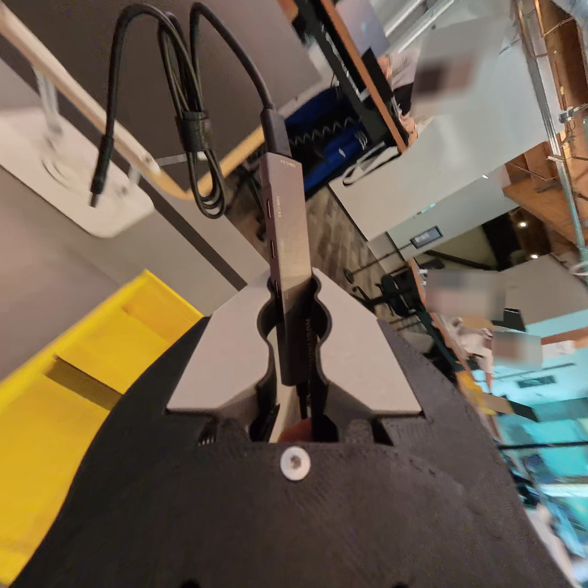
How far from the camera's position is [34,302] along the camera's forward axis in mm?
330

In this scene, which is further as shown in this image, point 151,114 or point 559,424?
point 559,424

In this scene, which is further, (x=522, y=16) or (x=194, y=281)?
(x=522, y=16)

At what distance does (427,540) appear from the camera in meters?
0.041

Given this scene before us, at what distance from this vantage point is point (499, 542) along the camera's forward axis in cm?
4.1

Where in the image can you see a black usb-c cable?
(190, 127)

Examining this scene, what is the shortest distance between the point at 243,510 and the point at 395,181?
16.020ft

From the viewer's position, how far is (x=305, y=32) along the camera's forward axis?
7.698 feet

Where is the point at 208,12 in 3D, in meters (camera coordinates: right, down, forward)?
(-0.042, -0.138, 0.121)

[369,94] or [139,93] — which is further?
[369,94]

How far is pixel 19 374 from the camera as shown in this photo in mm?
235

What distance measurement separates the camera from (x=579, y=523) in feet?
12.638

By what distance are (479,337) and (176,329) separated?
124.23 inches

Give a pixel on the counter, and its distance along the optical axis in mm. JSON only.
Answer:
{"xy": [57, 254], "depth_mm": 373}

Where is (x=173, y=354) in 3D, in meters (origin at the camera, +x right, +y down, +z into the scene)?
(-0.038, 0.019, 0.078)

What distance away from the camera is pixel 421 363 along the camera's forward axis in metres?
0.077

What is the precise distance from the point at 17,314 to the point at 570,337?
4.939m

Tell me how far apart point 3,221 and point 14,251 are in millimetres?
47

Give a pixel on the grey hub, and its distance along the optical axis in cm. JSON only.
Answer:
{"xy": [288, 254], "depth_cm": 11.0}

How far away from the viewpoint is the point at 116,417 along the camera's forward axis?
2.41 inches
